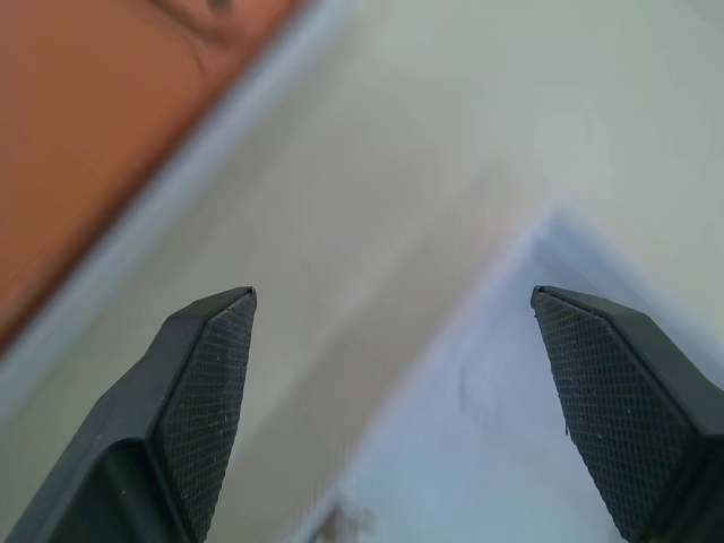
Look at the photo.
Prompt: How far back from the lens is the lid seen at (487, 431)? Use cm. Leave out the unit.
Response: 13.8

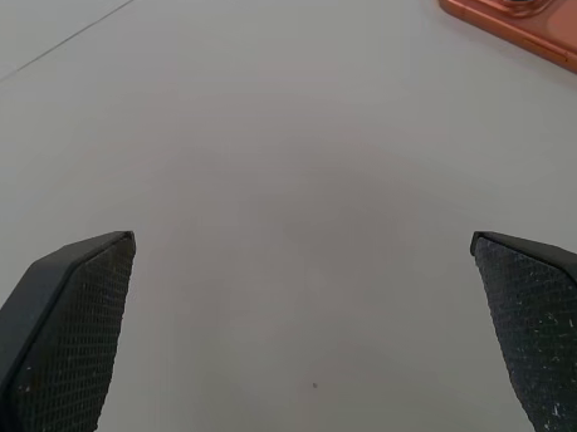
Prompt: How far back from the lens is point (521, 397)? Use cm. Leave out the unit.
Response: 8.6

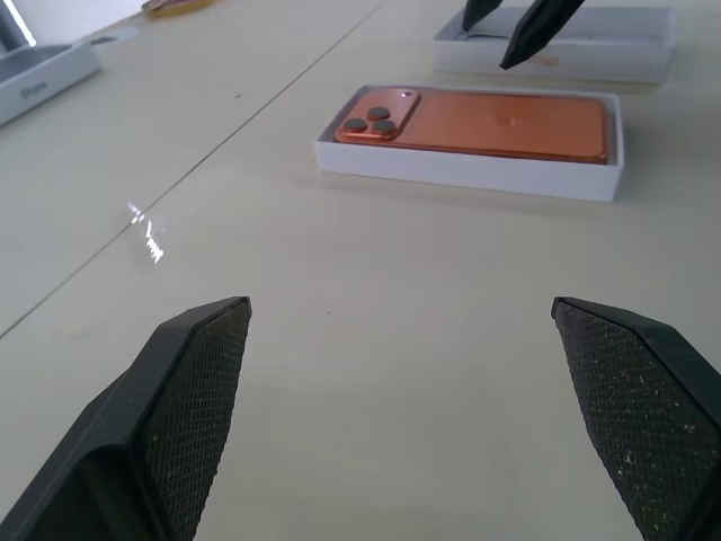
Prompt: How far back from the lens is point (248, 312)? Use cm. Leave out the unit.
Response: 10.4

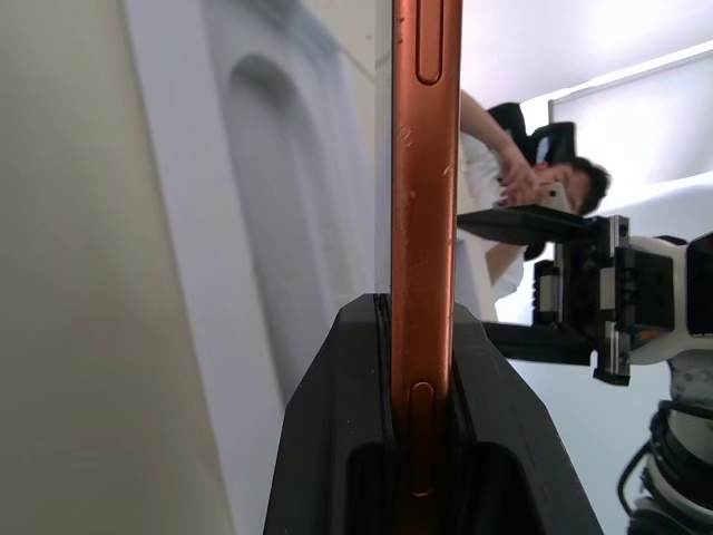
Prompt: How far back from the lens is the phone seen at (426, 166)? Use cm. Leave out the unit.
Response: 6.4

